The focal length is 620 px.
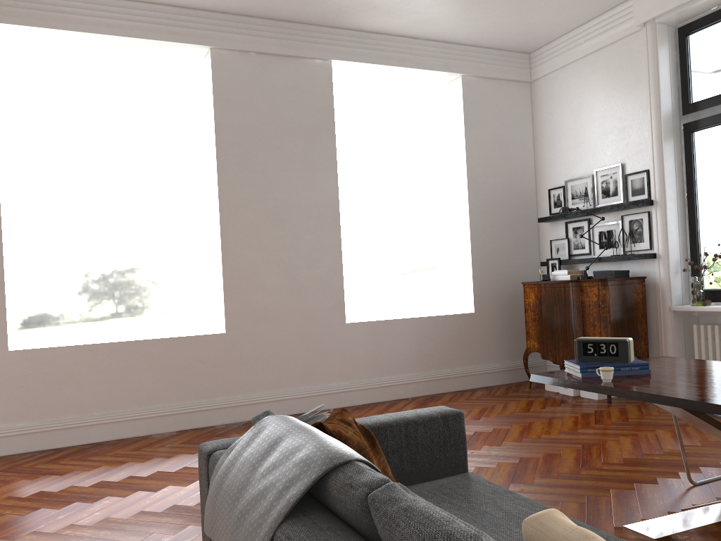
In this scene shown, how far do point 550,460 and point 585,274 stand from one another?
9.57 feet

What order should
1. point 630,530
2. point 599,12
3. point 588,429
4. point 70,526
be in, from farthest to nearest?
1. point 599,12
2. point 588,429
3. point 70,526
4. point 630,530

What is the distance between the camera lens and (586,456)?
4.33 meters

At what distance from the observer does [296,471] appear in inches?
71.9

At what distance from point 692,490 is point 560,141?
4716mm

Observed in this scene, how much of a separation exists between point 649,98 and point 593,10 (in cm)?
117

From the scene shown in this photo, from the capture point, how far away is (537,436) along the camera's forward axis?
16.2 feet

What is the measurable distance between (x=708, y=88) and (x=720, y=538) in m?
4.54

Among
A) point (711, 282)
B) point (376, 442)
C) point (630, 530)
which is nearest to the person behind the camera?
point (376, 442)

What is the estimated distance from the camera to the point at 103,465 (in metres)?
4.77

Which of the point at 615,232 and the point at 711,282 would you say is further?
the point at 615,232

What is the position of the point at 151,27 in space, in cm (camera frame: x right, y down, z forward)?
(-194, -238, 579)

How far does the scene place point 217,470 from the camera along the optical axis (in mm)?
2315

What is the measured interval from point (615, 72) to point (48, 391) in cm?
632

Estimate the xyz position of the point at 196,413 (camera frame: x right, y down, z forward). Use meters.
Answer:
(-1.56, 1.23, 5.92)

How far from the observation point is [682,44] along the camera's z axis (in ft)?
20.0

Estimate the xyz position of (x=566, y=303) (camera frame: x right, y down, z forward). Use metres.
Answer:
(2.10, 0.19, 6.36)

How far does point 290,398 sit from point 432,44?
4.22 metres

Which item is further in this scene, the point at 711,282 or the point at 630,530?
the point at 711,282

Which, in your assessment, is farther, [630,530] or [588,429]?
[588,429]

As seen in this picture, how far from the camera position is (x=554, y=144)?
24.2ft

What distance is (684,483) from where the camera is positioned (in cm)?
369

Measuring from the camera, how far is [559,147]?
7.31 m
